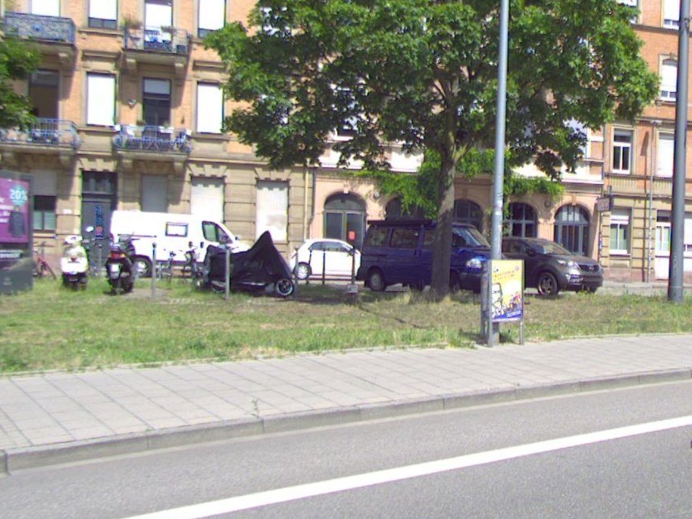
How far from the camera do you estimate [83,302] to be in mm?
15420

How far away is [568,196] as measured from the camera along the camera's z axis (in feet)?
112

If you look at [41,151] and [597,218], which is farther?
[597,218]

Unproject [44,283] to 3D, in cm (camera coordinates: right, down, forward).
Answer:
(-649, 52, 1821)

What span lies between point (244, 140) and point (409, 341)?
756cm

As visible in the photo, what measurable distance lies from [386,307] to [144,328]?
17.6ft

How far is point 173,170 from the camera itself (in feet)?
104

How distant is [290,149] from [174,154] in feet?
49.6

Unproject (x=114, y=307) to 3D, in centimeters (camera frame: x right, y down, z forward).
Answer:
(-412, 84, 1494)

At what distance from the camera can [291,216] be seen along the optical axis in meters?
32.3

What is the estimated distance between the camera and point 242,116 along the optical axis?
631 inches

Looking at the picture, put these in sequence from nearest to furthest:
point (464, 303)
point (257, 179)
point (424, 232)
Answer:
point (464, 303)
point (424, 232)
point (257, 179)

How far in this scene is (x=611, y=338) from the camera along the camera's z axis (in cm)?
1240

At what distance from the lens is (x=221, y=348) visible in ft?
35.0

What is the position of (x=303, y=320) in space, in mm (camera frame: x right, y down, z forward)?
(-709, 1016, 13952)

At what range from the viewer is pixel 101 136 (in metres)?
31.2

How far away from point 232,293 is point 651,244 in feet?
77.8

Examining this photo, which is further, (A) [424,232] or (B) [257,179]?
(B) [257,179]

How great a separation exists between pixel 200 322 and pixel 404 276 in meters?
9.06

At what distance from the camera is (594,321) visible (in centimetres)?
1470

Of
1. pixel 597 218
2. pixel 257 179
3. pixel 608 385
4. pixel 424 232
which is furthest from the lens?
pixel 597 218

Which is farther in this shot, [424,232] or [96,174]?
[96,174]

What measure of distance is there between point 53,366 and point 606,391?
245 inches
